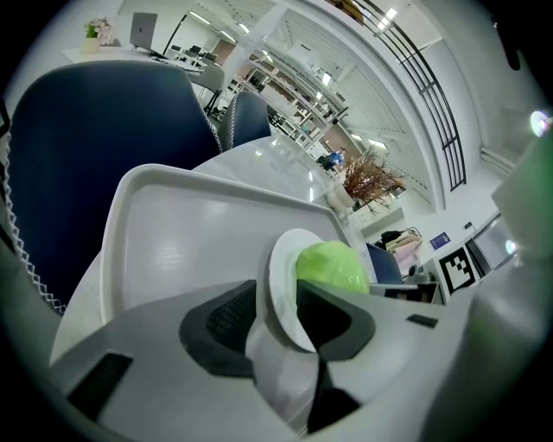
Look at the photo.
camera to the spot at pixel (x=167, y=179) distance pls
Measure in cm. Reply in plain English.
The range from the camera to the spot at pixel (x=167, y=179) is 9.9 cm.
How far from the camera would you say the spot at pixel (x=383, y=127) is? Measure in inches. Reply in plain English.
The range from the camera to the spot at pixel (x=383, y=127) is 104.3 in.
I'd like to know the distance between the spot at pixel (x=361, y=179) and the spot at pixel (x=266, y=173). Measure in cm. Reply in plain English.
The Euclidean distance from the spot at pixel (x=361, y=179) to the spot at pixel (x=266, y=173) measures 30.5 cm.
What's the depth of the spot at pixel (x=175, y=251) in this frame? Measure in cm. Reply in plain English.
The z-distance from the camera to the spot at pixel (x=175, y=251) is 8.5 cm.
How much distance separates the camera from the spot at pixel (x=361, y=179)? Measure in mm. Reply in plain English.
In this image, the depth of the spot at pixel (x=361, y=179) is roughly 364 mm.
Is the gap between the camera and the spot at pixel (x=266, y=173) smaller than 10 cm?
no
